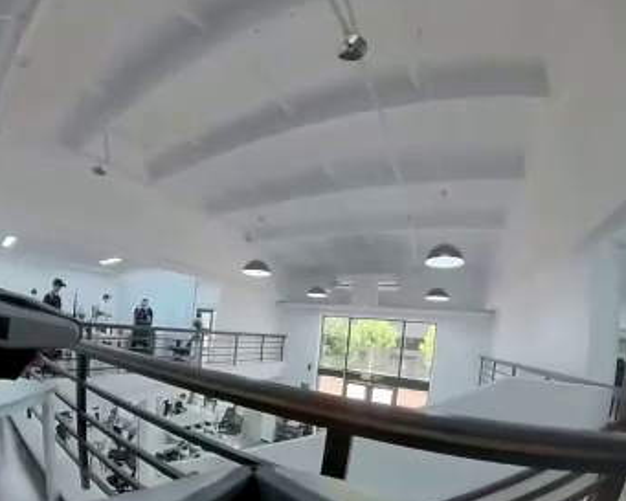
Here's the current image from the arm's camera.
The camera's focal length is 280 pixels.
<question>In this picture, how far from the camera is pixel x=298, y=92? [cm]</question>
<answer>Roughly 320.2cm.</answer>
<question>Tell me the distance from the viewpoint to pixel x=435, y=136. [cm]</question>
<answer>Roughly 368.8cm.</answer>
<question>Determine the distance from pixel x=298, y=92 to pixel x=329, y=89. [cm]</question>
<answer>Roughly 35.0cm.</answer>
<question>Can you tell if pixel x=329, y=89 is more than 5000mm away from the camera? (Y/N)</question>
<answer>N.</answer>
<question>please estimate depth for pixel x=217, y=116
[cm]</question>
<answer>Roughly 349.8cm.</answer>
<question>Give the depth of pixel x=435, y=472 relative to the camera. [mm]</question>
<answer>Roughly 1461mm.</answer>
